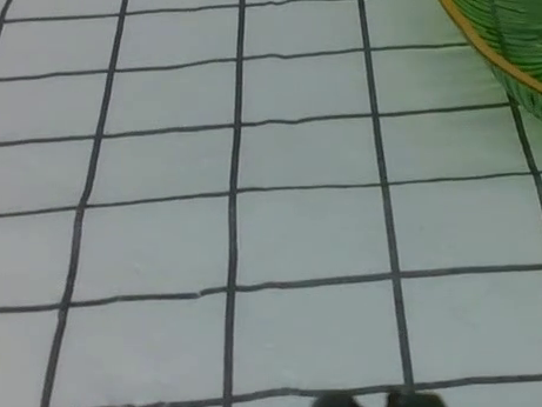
How far away does the spot at [300, 232] sit from the point where this was shot?
a: 12.7 inches
b: 59.8 inches
c: 5.8 inches
d: 27.5 inches
a
distance camera the spot at [452, 313]
a: 45.2 inches
b: 28.6 inches
c: 18.1 inches
d: 11.4 inches
d
Measure the spot at [452, 313] to the spot at [133, 278], straight line.
a: 1.8 inches
b: 3.7 inches
b
Please tell me the depth of the spot at [301, 225] as seen from the camera.
a: 6.3 inches
b: 25.7 inches
c: 12.7 inches
d: 51.8 inches
c
How far is the spot at [0, 107] from where the picture was taken?
a: 28.6 inches
b: 15.2 inches
c: 8.1 inches
b
the camera and the spot at [133, 166] more than 34 inches apart?
a: Yes
b: No
b
Give the depth of the spot at [414, 258] relative to the camera.
a: 12.1 inches
b: 2.9 inches
c: 5.9 inches
d: 25.0 inches
a
How much distance separates the camera from the spot at [133, 278]?
a: 12.4 inches
b: 20.5 inches
a
